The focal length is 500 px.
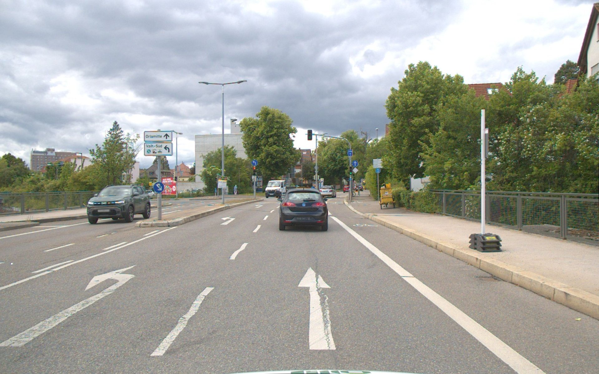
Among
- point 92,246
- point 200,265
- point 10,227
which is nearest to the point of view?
point 200,265

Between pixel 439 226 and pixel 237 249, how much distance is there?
26.5ft

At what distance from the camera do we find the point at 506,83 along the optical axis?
872 inches

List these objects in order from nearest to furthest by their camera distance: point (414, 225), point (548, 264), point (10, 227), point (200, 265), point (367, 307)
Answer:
point (367, 307) → point (548, 264) → point (200, 265) → point (414, 225) → point (10, 227)

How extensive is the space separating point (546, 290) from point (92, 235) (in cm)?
1461

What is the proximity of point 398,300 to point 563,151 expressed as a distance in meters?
15.0

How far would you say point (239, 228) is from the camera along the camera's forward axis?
1849 centimetres

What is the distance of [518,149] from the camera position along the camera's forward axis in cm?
2136

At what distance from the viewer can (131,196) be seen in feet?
75.8

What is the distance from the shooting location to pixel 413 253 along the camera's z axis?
477 inches

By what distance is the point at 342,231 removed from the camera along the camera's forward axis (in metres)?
17.9

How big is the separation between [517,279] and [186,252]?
7.22 m

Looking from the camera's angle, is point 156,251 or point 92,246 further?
point 92,246

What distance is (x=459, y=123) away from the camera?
23.5m

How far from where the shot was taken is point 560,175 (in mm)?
21049

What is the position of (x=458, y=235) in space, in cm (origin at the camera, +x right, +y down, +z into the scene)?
(445, 141, 1452)

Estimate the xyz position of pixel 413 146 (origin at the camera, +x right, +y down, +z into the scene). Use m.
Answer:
(6.01, -1.96, 27.85)

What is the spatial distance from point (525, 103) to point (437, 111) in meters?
6.06

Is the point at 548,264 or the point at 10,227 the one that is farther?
the point at 10,227

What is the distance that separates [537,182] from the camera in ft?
70.3

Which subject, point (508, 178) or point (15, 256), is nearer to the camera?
point (15, 256)

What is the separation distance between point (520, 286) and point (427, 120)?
63.7 ft

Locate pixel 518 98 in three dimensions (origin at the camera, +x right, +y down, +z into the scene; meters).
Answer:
(9.14, -3.51, 21.53)
